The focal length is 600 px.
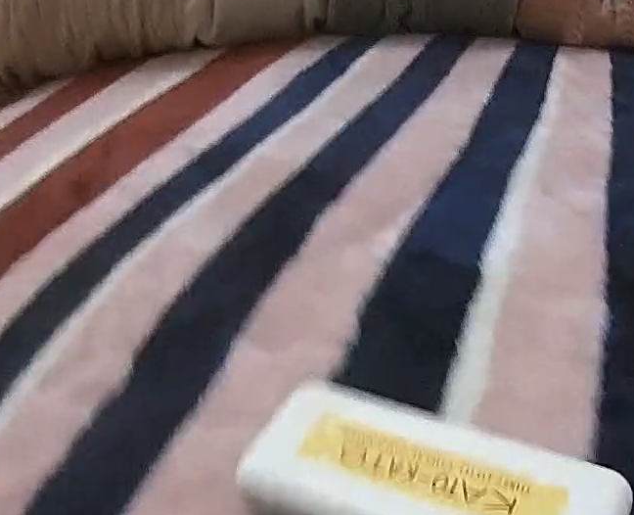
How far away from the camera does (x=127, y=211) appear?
0.282 m

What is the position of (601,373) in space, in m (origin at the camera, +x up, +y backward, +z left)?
(-0.029, -0.151, -0.078)

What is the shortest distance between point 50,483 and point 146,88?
38.5cm

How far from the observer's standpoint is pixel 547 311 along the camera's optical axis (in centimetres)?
17.5

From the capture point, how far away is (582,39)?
0.437m

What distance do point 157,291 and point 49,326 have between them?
0.146 ft

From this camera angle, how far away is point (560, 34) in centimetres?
44.4

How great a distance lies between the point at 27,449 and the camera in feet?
0.534

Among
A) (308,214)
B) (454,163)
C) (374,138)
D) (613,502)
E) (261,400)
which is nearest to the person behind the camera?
(613,502)

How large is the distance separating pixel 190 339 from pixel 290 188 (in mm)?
102

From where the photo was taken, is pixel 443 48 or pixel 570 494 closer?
pixel 570 494

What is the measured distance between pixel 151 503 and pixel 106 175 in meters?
0.233

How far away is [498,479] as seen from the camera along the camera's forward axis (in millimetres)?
112

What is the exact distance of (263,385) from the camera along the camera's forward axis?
0.169m

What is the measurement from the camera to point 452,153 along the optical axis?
0.283m

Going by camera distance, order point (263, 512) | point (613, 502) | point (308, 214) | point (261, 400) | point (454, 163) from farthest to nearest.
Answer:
point (454, 163), point (308, 214), point (261, 400), point (263, 512), point (613, 502)

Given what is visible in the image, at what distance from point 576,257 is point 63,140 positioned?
1.156ft

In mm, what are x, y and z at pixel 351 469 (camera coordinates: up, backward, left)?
(-45, -122, -7)

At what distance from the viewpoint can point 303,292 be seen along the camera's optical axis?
0.202 m

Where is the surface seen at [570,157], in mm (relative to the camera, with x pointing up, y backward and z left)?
(53, -269, -117)

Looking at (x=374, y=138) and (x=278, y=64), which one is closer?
(x=374, y=138)

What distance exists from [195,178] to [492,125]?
0.155m

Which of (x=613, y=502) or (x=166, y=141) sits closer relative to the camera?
(x=613, y=502)
